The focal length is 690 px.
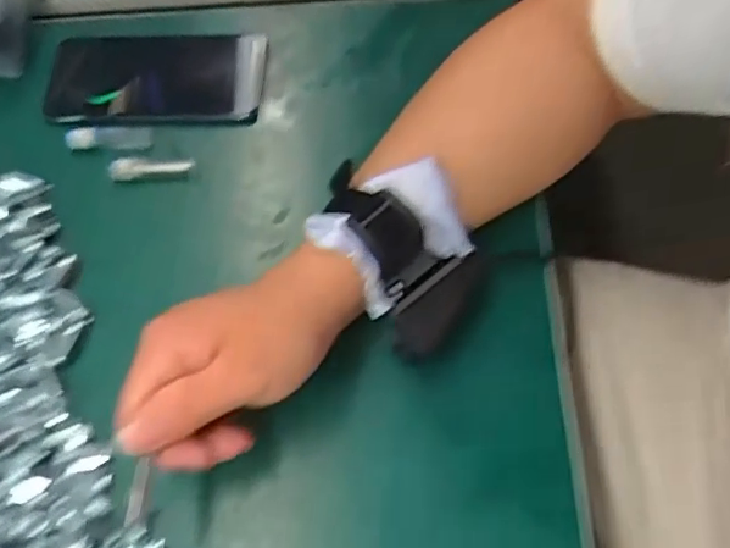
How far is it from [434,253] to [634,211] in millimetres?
243

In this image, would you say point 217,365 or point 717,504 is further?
point 717,504

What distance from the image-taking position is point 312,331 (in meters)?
0.33

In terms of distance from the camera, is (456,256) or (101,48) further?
(101,48)

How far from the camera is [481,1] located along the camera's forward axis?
0.51 metres

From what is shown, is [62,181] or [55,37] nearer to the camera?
[62,181]

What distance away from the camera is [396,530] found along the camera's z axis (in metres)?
0.37

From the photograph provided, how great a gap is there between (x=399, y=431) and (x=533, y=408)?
75mm

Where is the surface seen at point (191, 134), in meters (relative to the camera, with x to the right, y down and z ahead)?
(-0.119, -0.096, 0.466)

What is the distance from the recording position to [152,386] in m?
0.32

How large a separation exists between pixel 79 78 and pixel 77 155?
77mm

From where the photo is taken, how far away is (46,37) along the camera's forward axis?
501 mm

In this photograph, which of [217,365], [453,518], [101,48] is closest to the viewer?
[217,365]

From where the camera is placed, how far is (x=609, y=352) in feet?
1.67

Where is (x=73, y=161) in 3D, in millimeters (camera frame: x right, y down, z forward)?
(-202, -78, 464)

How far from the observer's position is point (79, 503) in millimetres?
364

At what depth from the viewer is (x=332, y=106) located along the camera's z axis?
1.543ft

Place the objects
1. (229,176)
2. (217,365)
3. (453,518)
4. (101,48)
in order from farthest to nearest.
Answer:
1. (101,48)
2. (229,176)
3. (453,518)
4. (217,365)

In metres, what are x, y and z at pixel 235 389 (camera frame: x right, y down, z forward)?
(-0.061, 0.054, 0.322)

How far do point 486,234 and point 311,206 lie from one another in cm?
11.2

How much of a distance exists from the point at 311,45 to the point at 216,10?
0.289 feet

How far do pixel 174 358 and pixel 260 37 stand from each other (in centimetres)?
26.8

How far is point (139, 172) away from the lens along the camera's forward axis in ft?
1.47
